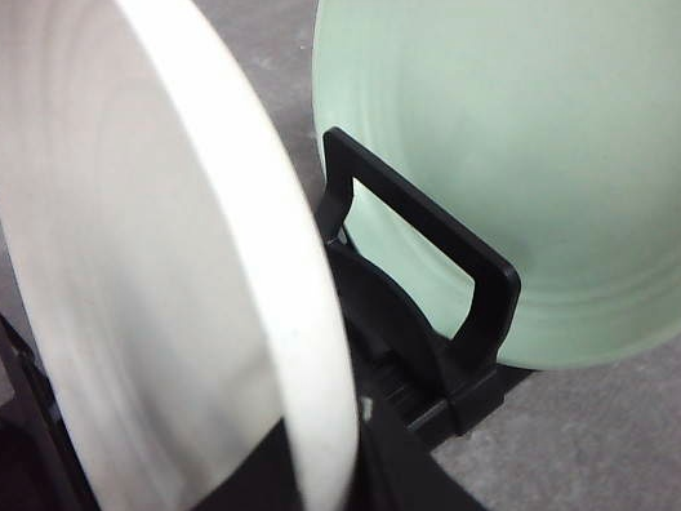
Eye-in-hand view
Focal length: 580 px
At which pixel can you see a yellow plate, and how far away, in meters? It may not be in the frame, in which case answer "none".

none

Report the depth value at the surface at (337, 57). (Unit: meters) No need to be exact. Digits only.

0.28

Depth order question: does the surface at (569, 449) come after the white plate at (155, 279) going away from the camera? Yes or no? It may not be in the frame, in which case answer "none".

Yes.

